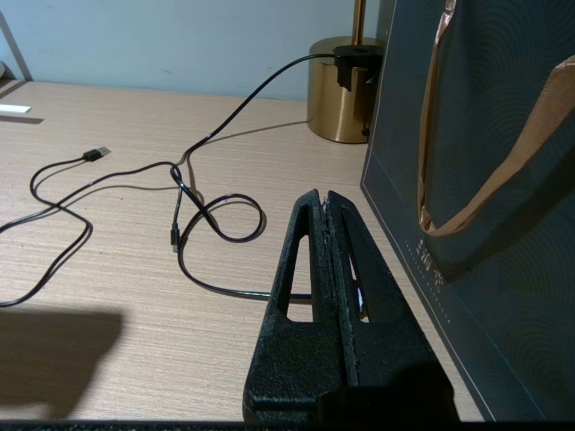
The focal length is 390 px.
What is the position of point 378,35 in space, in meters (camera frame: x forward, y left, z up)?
(0.550, -0.129, 0.257)

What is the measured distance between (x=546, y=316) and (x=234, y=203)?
31.7cm

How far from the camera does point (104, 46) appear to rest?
62.8 cm

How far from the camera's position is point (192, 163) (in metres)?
0.50

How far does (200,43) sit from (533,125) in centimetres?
56.0

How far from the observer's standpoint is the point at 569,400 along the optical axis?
0.20 metres

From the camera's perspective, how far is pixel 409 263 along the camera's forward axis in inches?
14.18

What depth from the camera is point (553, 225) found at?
0.20 meters

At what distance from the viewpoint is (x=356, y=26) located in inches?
19.03

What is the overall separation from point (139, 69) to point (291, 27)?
0.27m

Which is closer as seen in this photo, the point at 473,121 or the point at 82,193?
the point at 473,121

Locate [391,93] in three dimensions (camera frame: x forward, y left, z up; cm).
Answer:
(34.2, -9.2, 10.9)

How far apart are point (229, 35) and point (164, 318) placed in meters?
0.45

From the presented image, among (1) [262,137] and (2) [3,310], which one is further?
(1) [262,137]

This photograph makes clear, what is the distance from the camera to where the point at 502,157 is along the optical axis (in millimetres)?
219

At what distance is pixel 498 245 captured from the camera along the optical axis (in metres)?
0.24

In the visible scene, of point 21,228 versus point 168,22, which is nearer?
point 21,228

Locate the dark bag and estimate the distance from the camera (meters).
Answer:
(535,239), 0.208 meters
